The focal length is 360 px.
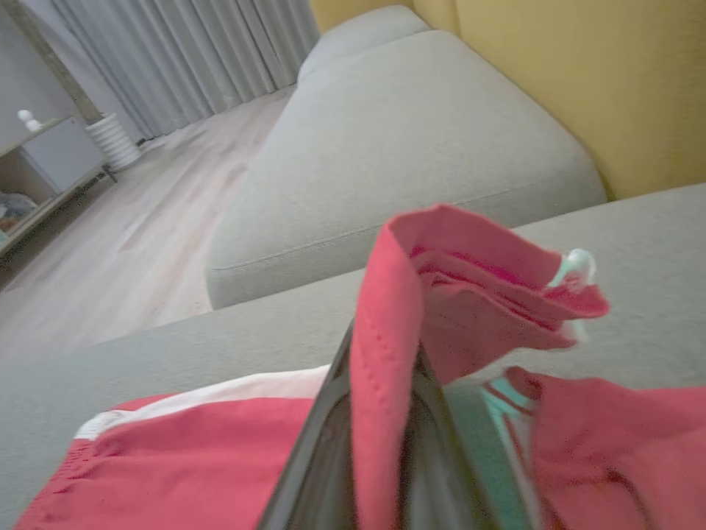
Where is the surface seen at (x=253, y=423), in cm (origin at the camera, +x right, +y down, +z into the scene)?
(-5.2, 8.2, 18.5)

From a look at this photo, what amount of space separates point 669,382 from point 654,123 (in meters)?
0.324

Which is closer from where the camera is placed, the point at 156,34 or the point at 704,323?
the point at 704,323

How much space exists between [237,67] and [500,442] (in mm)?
3719

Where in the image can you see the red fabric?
(384, 367)

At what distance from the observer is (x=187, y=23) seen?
3082 millimetres

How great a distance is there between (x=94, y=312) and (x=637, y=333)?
1546 millimetres

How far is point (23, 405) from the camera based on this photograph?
348mm

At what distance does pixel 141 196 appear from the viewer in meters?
2.226

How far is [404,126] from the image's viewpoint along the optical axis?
0.574m

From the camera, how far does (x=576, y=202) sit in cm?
41.4

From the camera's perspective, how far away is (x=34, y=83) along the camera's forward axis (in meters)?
2.689

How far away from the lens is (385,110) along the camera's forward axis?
0.658 metres

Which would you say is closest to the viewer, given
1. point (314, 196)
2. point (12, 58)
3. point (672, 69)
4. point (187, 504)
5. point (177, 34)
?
point (187, 504)

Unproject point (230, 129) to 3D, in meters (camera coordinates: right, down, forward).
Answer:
(-0.894, -0.991, 2.791)

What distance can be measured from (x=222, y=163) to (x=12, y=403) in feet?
6.449

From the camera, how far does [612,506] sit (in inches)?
3.89

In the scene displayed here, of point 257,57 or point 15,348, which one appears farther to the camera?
point 257,57
